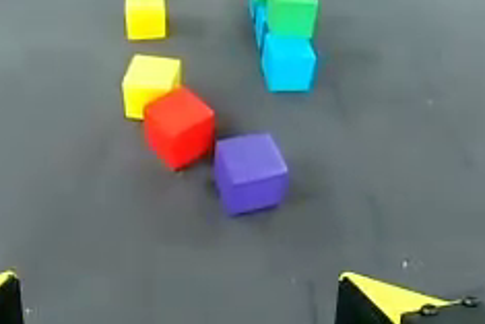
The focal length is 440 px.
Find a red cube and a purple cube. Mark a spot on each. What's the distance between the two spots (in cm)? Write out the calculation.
Red cube: at (178, 120), depth ≈ 23.9 cm
Purple cube: at (248, 164), depth ≈ 21.9 cm
Offset in the image plane ≈ 4.2 cm
Depth offset = 23.9 − 21.9 = 2.0 cm
Straight-line distance = √(offset in the image plane² + depth offset²) = √(4.2² + 2.0²) = 4.7 cm
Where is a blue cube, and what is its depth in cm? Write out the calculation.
Location: (289, 60)
Opposite edges: (263, 62), (316, 62)
Apparent span = 316 − 263 = 53 px
Physical span ≈ 3.7 cm
Depth = focal length × physical span ÷ apparent span = 440 × 3.7 ÷ 53 = 30.7 cm
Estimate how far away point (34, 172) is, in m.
0.250
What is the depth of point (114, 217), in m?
0.230
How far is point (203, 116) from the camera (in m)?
0.241
